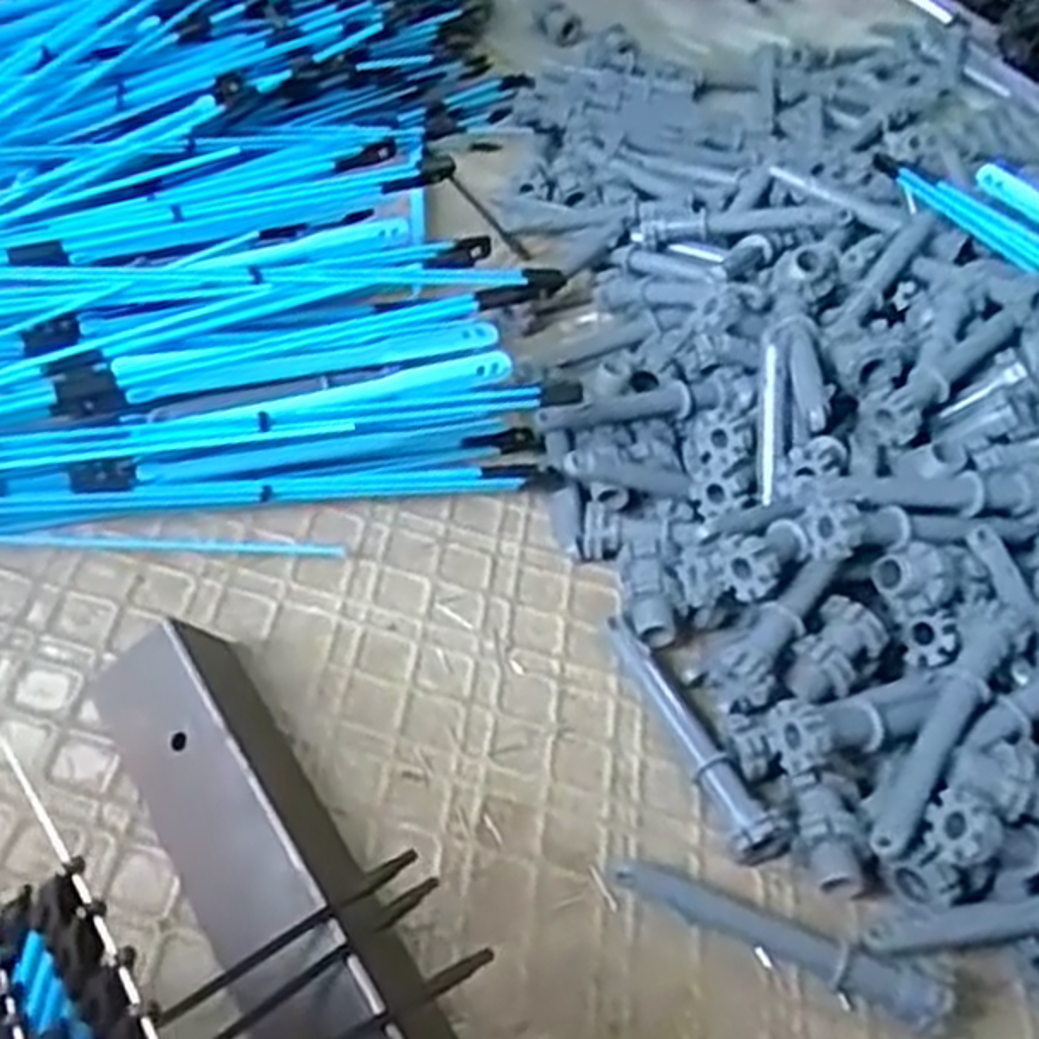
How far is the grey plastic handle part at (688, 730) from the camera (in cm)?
39.9
